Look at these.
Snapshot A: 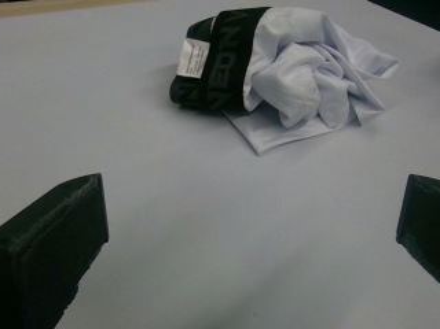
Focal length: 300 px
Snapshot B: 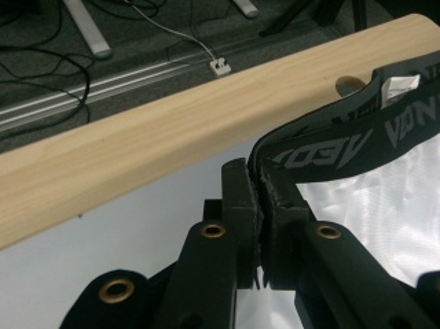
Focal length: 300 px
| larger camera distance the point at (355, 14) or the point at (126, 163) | The point at (355, 14). |
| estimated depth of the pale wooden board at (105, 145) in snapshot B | 299 mm. |
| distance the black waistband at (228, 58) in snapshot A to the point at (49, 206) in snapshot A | 186 mm. |
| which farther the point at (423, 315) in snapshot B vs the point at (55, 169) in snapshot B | The point at (55, 169) in snapshot B. |
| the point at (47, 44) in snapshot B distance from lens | 1236 mm. |
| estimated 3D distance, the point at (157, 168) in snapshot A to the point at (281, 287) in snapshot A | 110 mm. |
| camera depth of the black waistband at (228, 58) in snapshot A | 224 mm. |
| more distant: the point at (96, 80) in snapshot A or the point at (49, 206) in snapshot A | The point at (96, 80) in snapshot A. |
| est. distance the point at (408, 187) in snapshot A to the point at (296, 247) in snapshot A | 107 mm. |
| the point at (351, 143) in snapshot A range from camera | 257 mm. |
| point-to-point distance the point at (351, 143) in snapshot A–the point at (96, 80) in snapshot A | 231 mm. |
